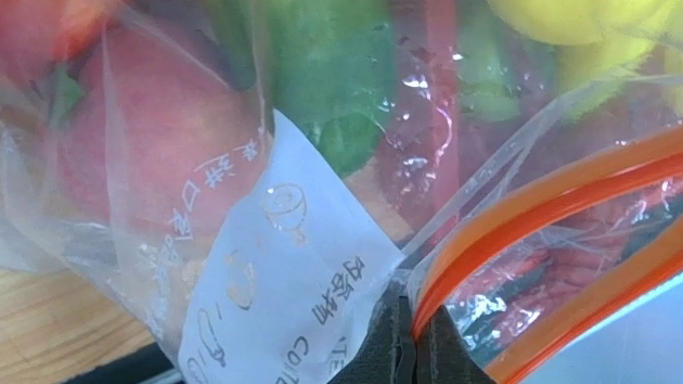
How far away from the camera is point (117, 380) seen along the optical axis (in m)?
0.363

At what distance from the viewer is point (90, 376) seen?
13.85 inches

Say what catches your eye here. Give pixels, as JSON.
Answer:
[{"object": "zipper", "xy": [629, 180]}]

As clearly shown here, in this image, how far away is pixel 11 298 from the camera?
31.0 cm

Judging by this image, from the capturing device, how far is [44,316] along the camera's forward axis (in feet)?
1.053
